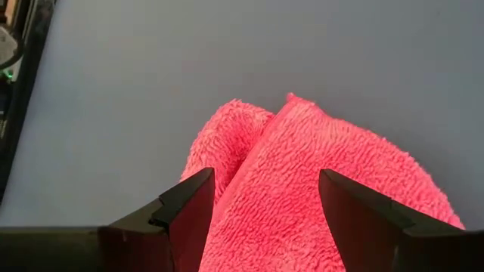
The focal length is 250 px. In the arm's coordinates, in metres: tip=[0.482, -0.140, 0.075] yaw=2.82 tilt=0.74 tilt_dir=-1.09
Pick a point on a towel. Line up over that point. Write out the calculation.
Towel: pixel (268, 151)
Going straight down, the gripper lands at: (295, 176)
Offset right in the picture ~ -0.014 m
Offset up in the picture ~ 0.014 m
Picture right, in the arm's axes = (cos(yaw), sin(yaw)) = (cos(2.82), sin(2.82)) = (-0.949, 0.316)
Picture up, in the arm's axes = (-sin(yaw), cos(yaw)) = (-0.316, -0.949)
Move = offset right * picture right + offset up * picture up = -0.014 * (-0.949, 0.316) + 0.014 * (-0.316, -0.949) = (0.009, -0.018) m
New position = tip + move = (0.482, -0.140) + (0.009, -0.018) = (0.491, -0.158) m
Distance to move = sqrt(0.009**2 + (-0.018)**2) = 0.02012 m
Lined up before the move (within 0.02 m)? 0.02012 >= 0.02, so no
